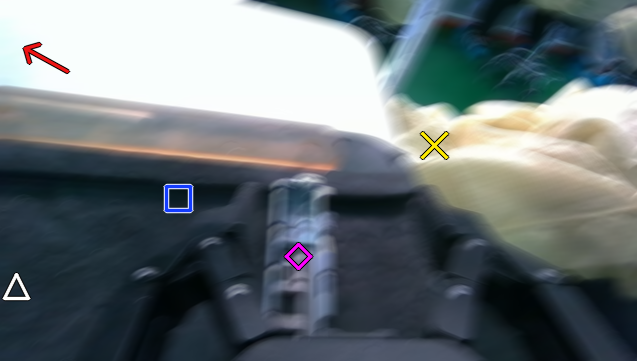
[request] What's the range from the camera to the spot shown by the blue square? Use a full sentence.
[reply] The spot shown by the blue square has a depth from the camera of 0.211 m.
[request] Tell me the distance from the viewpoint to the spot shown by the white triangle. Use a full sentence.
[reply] The distance between the lens and the spot shown by the white triangle is 0.161 m.
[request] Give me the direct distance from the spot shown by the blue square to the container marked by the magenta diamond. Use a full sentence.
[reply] The 3D distance between the spot shown by the blue square and the container marked by the magenta diamond comes to 0.086 m.
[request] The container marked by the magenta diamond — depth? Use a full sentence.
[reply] The distance from the camera to the container marked by the magenta diamond comes out to 0.208 m.
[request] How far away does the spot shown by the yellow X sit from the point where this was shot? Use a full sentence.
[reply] The camera sees the spot shown by the yellow X at a depth of 0.380 m.
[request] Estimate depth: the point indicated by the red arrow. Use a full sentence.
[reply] The distance from the camera to the point indicated by the red arrow comes out to 0.264 m.
